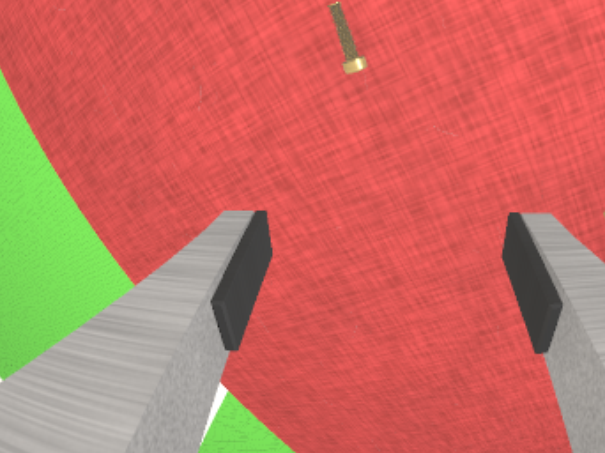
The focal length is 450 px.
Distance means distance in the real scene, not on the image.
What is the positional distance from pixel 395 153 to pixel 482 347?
12.7 cm

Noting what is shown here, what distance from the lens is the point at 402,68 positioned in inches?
6.47

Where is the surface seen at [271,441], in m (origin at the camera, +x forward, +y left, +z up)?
(2.005, 0.186, -1.040)

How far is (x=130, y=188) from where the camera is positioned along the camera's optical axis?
250 millimetres

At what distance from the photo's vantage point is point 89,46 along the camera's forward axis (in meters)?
0.208

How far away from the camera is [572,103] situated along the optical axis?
14.8cm

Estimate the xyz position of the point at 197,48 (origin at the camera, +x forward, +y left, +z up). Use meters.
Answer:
(0.189, 0.051, 0.079)

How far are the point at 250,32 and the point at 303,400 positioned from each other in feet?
0.814

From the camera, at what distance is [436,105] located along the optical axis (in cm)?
16.8

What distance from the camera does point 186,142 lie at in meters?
0.218

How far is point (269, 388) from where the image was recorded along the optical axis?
1.029ft

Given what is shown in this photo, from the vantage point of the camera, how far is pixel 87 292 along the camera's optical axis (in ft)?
5.943

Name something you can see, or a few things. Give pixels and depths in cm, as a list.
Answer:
- bolt (347, 41): 15.9 cm
